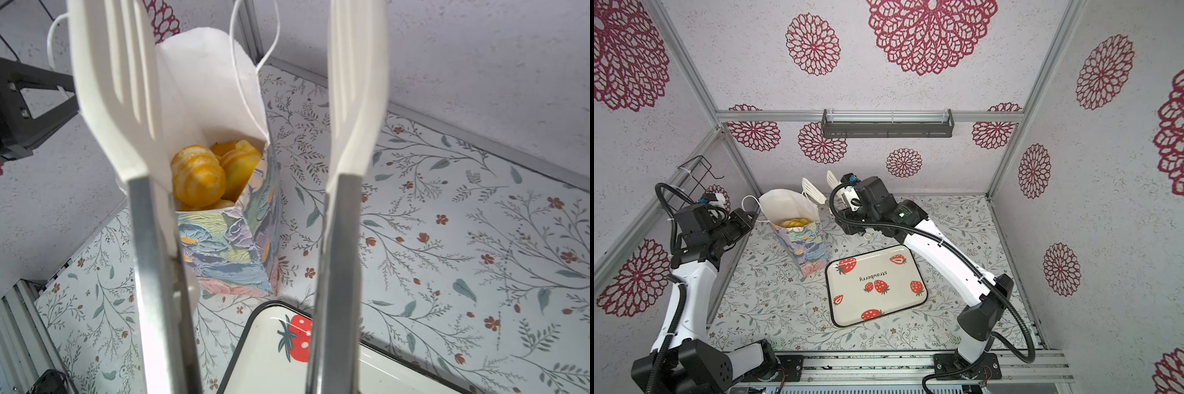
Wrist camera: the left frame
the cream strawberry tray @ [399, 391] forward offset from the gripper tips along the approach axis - 0.158 meters
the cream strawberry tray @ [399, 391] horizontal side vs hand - right
